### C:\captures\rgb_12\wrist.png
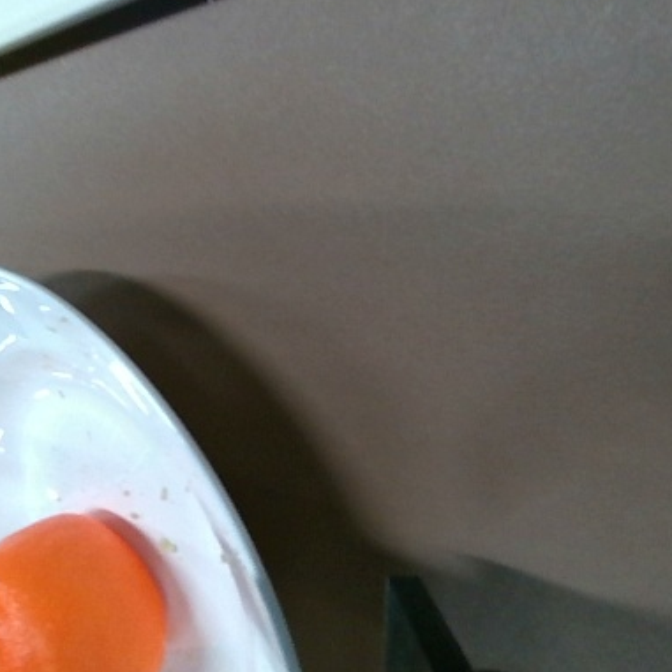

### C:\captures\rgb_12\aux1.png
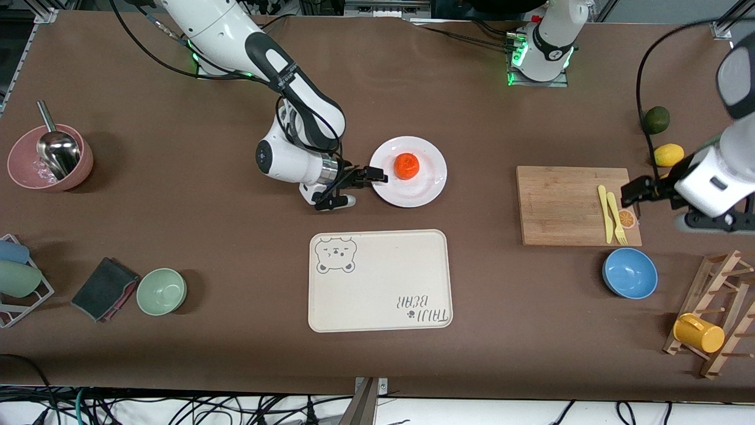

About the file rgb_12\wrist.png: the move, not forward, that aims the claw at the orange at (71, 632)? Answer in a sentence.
The end effector points straight at the orange at (71, 632) after shifting 1.4 inches to the left and 1.0 inches down.
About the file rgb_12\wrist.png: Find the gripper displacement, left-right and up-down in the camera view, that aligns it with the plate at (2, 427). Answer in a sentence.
Aligning the claw with the plate at (2, 427) in the gripper frame takes 2.9 inches to the left and 0.7 inches up.
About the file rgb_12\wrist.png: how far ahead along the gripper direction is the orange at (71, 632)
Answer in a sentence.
The remaining forward travel before the fingers are even with the orange at (71, 632) is 1.0 inches.
